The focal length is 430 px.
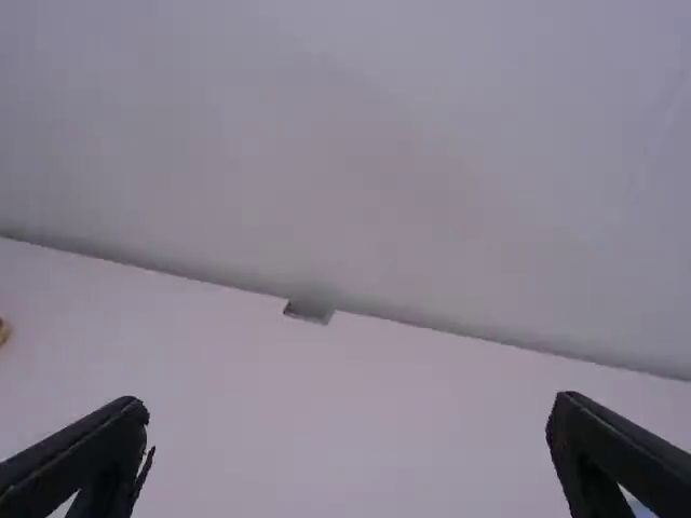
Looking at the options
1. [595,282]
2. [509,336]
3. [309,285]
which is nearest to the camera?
[595,282]

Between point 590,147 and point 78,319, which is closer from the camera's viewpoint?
point 590,147

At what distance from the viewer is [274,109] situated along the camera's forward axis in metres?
0.46

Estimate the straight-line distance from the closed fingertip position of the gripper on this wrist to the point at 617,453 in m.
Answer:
0.05

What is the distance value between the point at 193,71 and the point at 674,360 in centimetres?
63.8

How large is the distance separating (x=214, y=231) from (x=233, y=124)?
16.6 centimetres

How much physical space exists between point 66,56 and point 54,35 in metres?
0.02

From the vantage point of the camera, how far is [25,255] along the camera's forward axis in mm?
675

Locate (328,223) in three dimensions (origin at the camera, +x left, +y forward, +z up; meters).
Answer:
(0.022, 0.523, 0.049)

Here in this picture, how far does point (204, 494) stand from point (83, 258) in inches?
18.02

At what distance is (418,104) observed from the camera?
0.41 meters

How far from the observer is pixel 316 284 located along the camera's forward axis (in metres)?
0.59

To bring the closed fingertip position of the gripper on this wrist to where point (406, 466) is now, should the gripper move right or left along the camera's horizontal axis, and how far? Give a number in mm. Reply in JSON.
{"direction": "right", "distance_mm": 57}

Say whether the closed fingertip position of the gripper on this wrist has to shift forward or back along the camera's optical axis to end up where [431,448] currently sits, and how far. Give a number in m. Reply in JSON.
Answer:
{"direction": "forward", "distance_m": 0.325}

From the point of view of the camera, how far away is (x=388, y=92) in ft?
1.34

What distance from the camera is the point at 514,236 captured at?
0.46 meters

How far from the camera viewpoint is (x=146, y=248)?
2.142ft

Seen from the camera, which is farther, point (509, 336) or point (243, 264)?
point (243, 264)

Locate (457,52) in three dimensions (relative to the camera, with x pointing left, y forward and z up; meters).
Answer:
(-0.097, 0.371, 0.187)

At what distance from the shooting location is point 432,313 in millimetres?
557

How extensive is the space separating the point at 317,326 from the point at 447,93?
316mm

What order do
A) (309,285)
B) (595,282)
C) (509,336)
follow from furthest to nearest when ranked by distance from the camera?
(309,285) > (509,336) > (595,282)

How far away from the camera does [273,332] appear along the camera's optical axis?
1.776ft

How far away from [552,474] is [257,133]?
1.522ft

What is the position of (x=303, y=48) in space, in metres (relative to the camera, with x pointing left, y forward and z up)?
(0.042, 0.408, 0.209)

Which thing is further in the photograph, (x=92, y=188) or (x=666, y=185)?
(x=92, y=188)

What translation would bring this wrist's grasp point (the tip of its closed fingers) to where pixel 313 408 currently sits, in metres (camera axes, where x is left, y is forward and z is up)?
(0.037, 0.362, -0.121)
